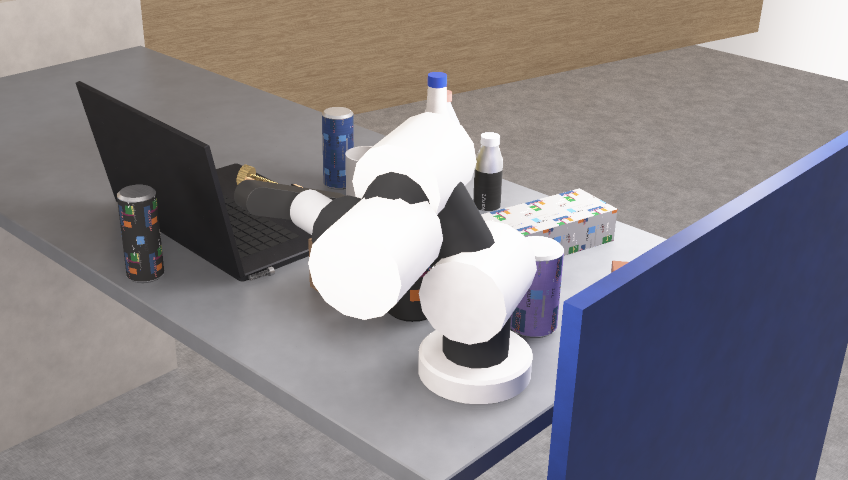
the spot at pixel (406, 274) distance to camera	3.6 feet
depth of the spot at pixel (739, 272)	3.7 feet
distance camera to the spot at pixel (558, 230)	5.2 feet
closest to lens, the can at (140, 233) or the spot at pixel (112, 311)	The can at (140, 233)
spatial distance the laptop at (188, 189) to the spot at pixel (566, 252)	1.9 feet
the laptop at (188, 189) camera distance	4.9 feet
